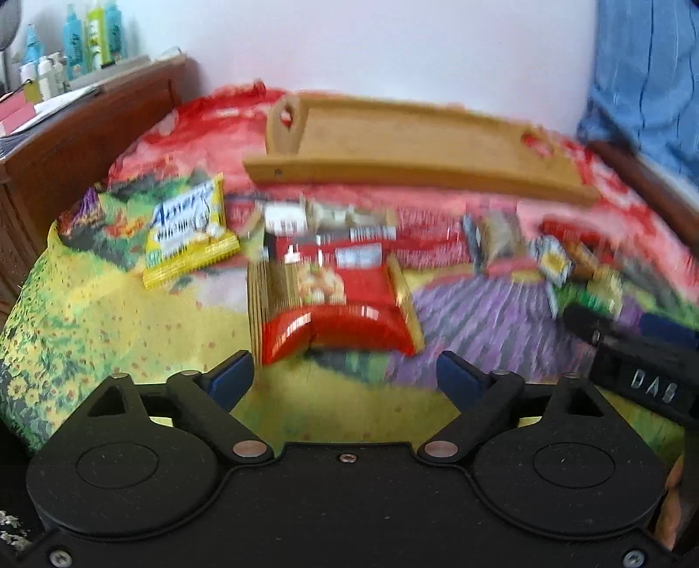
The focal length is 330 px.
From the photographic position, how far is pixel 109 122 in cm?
35.6

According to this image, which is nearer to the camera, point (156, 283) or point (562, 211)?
point (156, 283)

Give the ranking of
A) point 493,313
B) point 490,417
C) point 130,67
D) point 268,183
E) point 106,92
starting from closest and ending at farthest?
1. point 490,417
2. point 493,313
3. point 268,183
4. point 106,92
5. point 130,67

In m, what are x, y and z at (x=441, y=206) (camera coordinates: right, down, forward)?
(0.081, -0.060, 0.271)

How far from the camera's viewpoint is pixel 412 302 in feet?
0.608

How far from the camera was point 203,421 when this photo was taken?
6.7 cm

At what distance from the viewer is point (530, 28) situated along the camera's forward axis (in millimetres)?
479

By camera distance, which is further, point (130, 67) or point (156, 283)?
point (130, 67)

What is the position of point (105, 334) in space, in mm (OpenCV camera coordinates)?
(-161, 40, 171)

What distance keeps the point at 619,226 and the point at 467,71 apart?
1.658 ft

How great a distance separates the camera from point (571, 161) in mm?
314

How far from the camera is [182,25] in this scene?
1.656 feet

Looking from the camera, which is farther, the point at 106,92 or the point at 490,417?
the point at 106,92

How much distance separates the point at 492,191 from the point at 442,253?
11.9cm

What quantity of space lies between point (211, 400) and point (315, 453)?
0.115 ft

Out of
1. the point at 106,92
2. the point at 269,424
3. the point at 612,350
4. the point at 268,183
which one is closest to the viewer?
the point at 612,350

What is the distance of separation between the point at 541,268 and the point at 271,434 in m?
0.217

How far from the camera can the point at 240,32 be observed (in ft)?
1.763

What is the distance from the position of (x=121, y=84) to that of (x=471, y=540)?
62.2 cm

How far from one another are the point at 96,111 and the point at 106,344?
374 millimetres

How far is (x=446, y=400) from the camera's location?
16.1 cm

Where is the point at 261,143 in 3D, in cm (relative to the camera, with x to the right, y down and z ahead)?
(-10.3, -15.8, 35.9)

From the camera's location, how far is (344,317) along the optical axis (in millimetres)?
153
